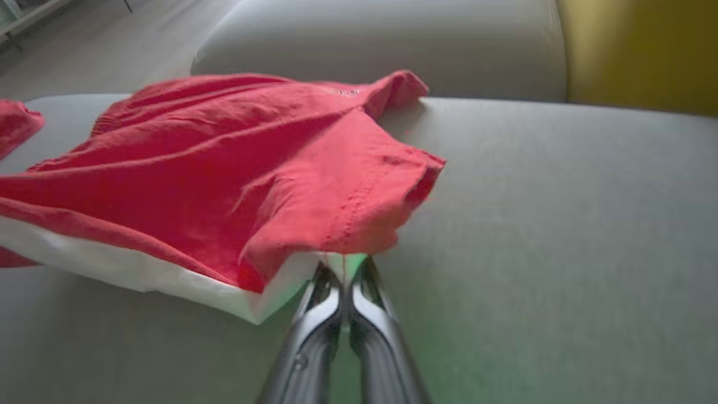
deeper of the garment @ (230,170) and the point at (615,59)	point at (615,59)
estimated depth of the point at (471,233) (metres)	0.197
viewer distance to the point at (498,232) (metres)	0.196
the point at (54,377)-the point at (49,310) closer to camera	point at (54,377)
camera depth of the point at (215,217) (metres)	0.197
the point at (23,181) depth (metres)	0.181
the point at (215,217) to the garment @ (230,170) dist (metres)	0.031
